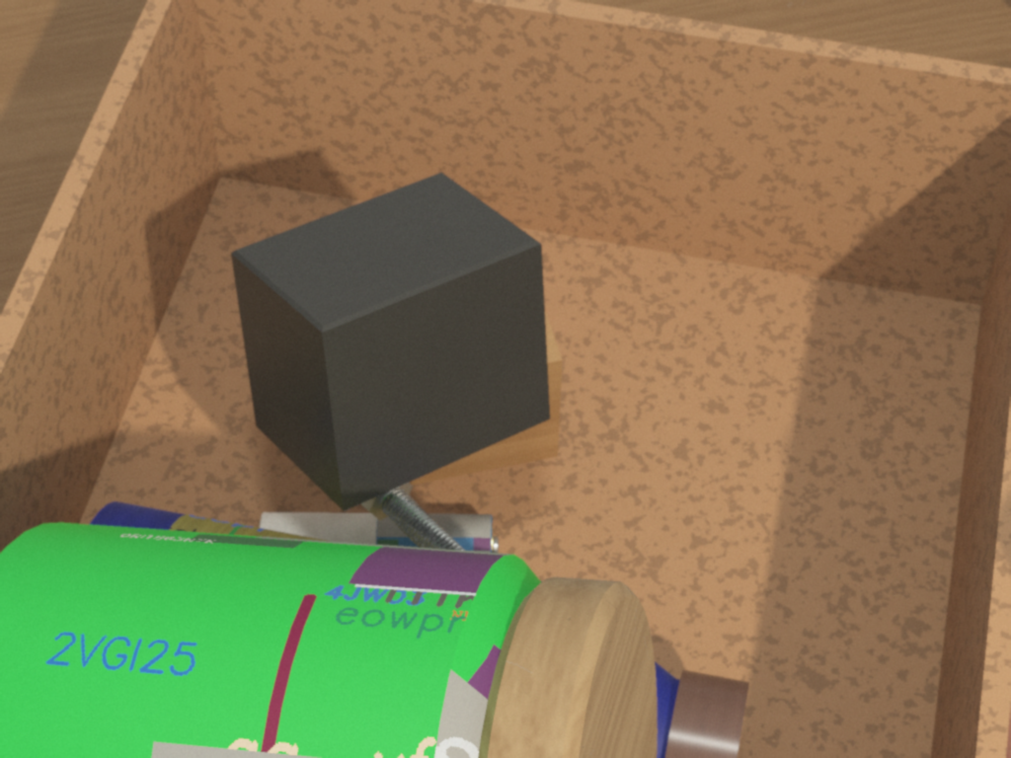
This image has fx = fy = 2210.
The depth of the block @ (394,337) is 40.6 centimetres.
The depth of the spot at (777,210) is 52.1 centimetres.
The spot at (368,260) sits 41.4 centimetres from the camera.
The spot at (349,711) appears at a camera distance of 32.5 centimetres.
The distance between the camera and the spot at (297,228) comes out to 42.5 centimetres.
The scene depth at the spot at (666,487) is 49.8 centimetres.
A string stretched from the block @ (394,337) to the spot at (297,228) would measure 3.4 centimetres.
